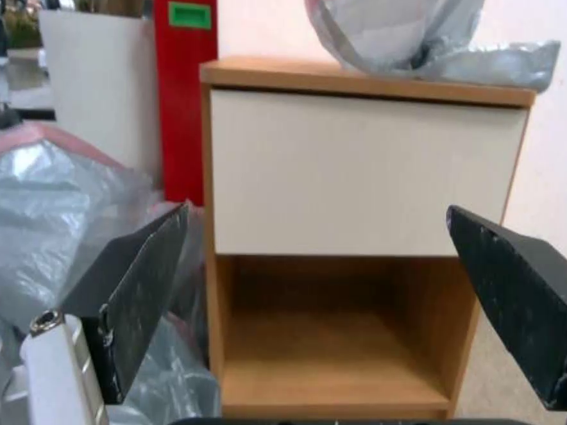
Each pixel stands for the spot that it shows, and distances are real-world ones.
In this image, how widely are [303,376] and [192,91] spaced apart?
0.578 metres

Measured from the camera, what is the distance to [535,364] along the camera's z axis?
8.0 cm

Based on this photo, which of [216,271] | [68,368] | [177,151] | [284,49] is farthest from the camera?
[177,151]

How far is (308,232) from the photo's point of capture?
15.06 inches

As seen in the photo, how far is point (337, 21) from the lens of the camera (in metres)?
0.323

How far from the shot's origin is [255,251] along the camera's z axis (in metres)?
0.386

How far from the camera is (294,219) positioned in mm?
376

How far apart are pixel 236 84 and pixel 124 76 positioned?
2.282 ft

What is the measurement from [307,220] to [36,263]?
0.954ft

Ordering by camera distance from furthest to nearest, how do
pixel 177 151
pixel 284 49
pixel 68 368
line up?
pixel 177 151
pixel 284 49
pixel 68 368

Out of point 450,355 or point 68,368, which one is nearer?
point 68,368

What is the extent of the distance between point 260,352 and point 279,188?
29.7 centimetres

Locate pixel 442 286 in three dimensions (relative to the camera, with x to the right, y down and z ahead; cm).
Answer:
(27.5, 9.6, 53.7)

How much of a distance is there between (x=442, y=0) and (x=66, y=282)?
0.458 meters

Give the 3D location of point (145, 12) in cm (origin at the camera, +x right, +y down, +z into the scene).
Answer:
(-39.6, -43.2, 89.7)

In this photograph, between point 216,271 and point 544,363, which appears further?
point 216,271

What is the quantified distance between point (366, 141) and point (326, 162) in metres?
0.048

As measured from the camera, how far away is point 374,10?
0.314 metres

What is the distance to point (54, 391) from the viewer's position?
61 mm

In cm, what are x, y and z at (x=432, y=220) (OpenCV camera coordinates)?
(18.6, 0.7, 38.9)

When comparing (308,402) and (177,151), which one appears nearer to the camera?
(308,402)

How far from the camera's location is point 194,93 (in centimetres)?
79.4

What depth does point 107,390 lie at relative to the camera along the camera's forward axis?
0.259 feet
